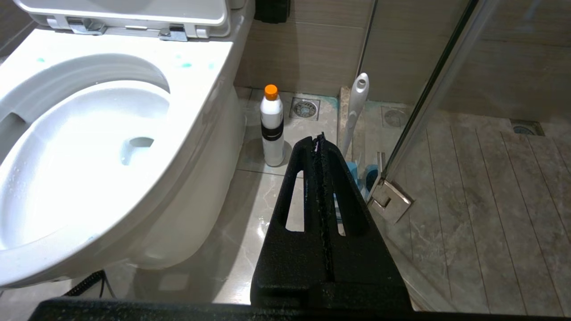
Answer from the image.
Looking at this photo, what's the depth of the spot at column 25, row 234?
Approximately 42.8 centimetres
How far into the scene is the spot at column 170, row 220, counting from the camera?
Approximately 52.2 centimetres
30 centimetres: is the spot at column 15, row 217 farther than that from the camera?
Yes
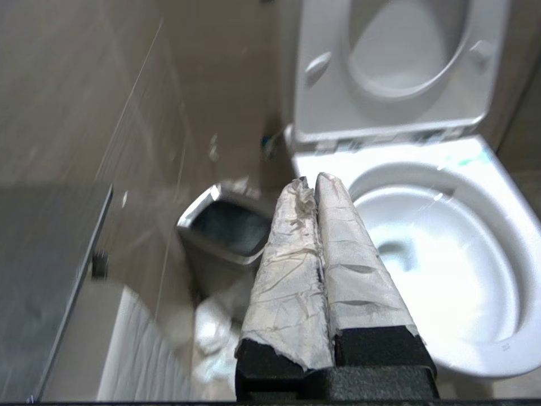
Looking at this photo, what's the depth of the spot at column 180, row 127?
Approximately 102.0 centimetres
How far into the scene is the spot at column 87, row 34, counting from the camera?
Approximately 49.6 centimetres
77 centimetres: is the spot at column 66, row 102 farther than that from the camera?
No
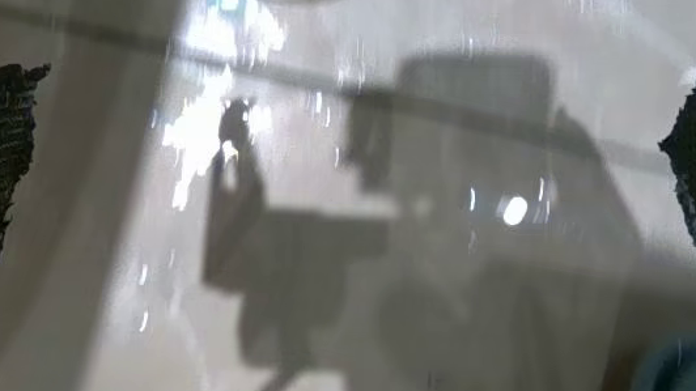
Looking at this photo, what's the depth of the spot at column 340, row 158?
Approximately 25.5 centimetres
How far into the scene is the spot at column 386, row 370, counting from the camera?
Approximately 26.7 centimetres
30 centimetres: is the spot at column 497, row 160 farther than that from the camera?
No
